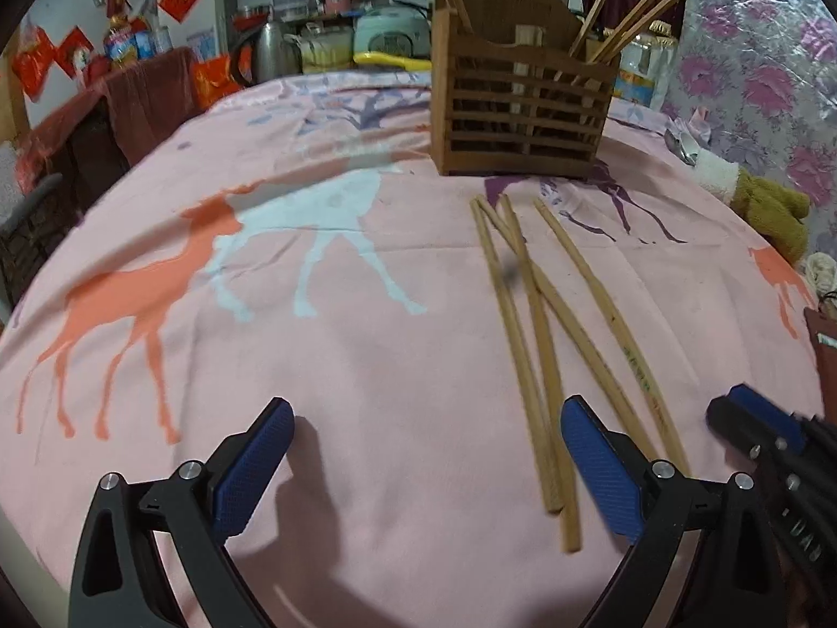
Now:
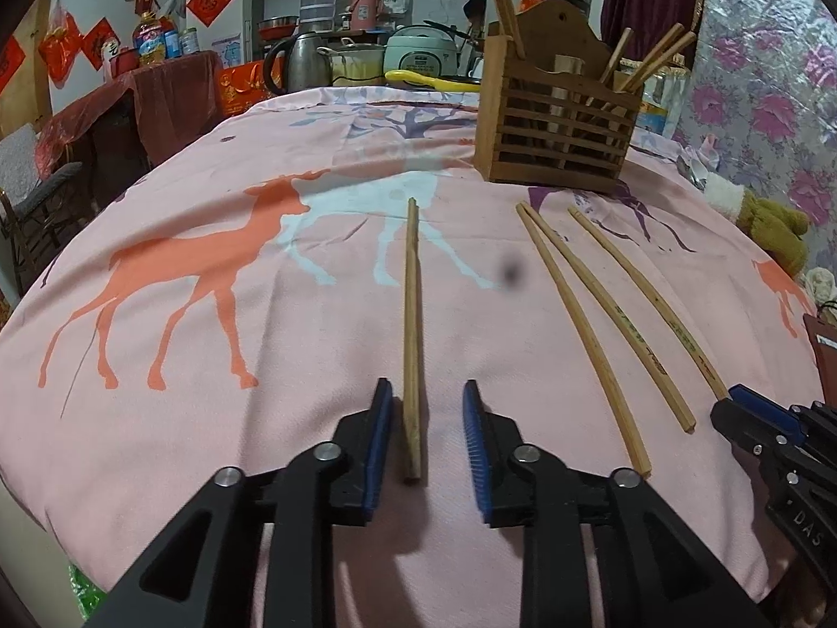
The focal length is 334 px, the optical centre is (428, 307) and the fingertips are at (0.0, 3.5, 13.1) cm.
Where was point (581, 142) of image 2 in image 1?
[549, 122]
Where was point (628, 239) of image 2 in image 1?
[602, 233]
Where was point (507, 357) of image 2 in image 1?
[426, 402]
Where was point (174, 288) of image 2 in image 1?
[115, 330]
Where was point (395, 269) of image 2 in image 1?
[316, 296]
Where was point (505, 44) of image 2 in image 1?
[448, 18]
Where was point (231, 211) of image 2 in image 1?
[170, 236]
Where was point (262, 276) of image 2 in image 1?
[186, 315]
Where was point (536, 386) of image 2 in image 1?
[455, 438]
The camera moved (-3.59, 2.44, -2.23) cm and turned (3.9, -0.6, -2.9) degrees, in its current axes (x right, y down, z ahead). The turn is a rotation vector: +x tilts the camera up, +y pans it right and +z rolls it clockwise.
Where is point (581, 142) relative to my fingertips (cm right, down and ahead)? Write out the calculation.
Same point in image 1: (549, 122)
Lens distortion: too large to triangulate
Depth ≈ 25.6 cm
Right of the camera ≈ 14.1 cm
Down from the camera ≈ -15.2 cm
From the fingertips = (right, down, depth) − fingertips = (14.1, -15.2, 25.6) − (0.0, 3.5, 13.1) = (14.1, -18.7, 12.5) cm
Between the fingers? no
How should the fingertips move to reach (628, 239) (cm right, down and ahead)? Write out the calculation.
Same point in image 1: (602, 233)
Lens distortion: too large to triangulate
Depth ≈ 24.0 cm
Right of the camera ≈ 16.8 cm
Down from the camera ≈ -5.7 cm
From the fingertips = (right, down, depth) − fingertips = (16.8, -5.7, 24.0) − (0.0, 3.5, 13.1) = (16.8, -9.2, 10.9) cm
Between the fingers? no
